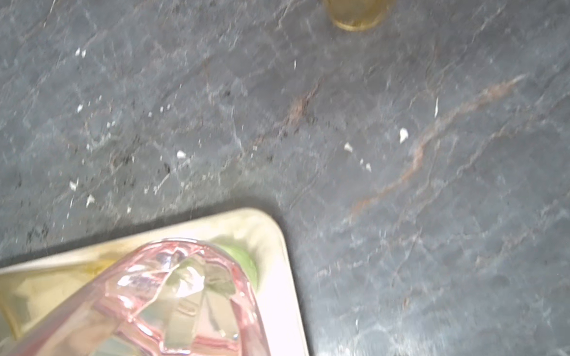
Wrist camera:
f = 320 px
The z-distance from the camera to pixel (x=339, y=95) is 0.298 m.
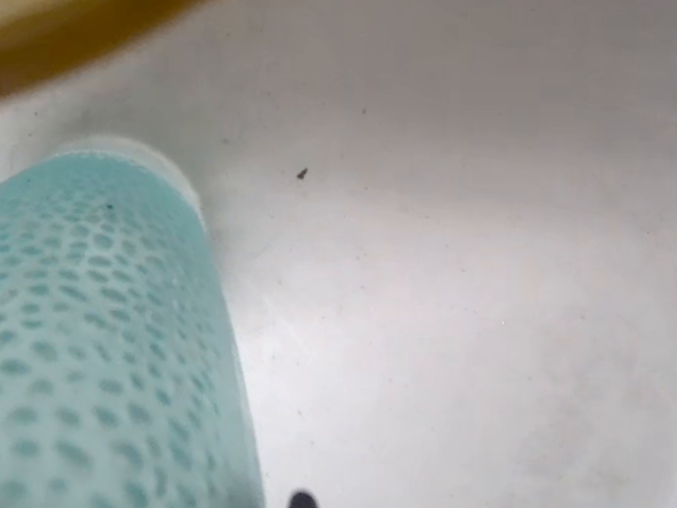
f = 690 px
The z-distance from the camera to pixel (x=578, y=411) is 0.206 m.
